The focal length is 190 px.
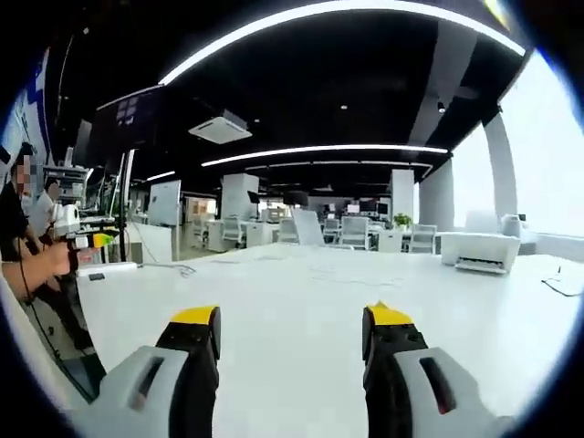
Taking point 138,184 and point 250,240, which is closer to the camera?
point 250,240

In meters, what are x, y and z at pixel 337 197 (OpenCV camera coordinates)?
(1.329, -0.696, 5.432)

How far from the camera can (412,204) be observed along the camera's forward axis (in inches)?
186.75

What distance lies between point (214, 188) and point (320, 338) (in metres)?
5.58

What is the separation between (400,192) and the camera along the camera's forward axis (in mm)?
4909

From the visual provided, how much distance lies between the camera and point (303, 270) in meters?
0.65

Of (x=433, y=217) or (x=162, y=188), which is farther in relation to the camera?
(x=433, y=217)

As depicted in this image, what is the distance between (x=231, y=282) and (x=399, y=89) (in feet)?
9.73

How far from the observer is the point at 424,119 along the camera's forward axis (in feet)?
7.89

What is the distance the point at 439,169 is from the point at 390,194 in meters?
1.74

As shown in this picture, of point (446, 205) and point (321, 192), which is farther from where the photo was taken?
point (321, 192)

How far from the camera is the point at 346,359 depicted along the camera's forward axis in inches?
7.60

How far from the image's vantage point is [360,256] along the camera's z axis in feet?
3.00

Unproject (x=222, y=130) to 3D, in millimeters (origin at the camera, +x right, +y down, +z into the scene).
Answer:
(-1247, -1657, 3038)

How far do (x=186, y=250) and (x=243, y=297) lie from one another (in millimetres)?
4450

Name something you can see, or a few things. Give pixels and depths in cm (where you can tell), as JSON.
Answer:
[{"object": "thin cable", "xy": [171, 265]}, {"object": "white printer", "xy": [480, 251]}, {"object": "white tabletop", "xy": [302, 309], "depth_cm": 35.0}, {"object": "power strip", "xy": [109, 268]}]

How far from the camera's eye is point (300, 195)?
4415mm

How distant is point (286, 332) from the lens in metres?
0.27
